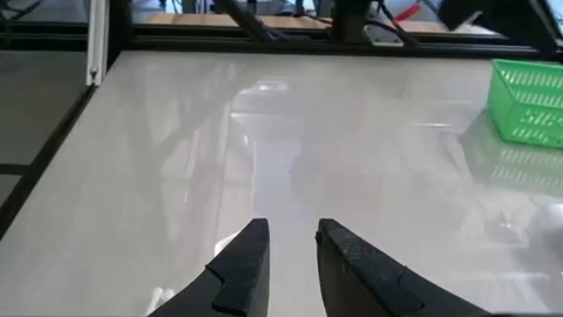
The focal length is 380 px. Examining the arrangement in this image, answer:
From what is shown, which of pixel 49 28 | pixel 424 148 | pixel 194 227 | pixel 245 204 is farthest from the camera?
pixel 49 28

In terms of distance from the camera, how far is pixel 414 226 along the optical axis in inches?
13.29

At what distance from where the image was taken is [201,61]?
580 mm

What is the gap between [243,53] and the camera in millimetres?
611

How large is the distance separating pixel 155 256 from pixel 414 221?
0.22 metres

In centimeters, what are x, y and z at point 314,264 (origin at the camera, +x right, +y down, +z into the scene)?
(2.6, 8.3, 29.7)

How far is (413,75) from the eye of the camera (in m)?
0.58

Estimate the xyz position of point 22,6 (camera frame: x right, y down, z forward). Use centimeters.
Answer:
(-210.8, -123.8, 304.1)

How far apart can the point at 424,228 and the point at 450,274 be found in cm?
4.8

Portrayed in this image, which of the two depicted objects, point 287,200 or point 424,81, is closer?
point 287,200

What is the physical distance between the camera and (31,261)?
278 mm

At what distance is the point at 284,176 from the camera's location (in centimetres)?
37.8

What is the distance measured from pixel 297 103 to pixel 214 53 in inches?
7.65

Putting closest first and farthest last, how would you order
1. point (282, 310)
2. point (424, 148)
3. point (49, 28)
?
1. point (282, 310)
2. point (424, 148)
3. point (49, 28)

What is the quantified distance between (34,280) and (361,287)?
283 mm

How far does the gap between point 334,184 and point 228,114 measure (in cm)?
16.7

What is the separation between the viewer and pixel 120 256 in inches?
11.36

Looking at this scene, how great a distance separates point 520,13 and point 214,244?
34.0 centimetres

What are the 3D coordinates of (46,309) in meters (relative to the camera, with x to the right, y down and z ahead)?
(-0.162, 0.104, 0.250)

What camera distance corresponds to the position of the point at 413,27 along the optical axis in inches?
28.51

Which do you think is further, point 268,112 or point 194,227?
point 268,112

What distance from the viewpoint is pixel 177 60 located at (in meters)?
0.58

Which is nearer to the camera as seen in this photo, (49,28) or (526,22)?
(526,22)
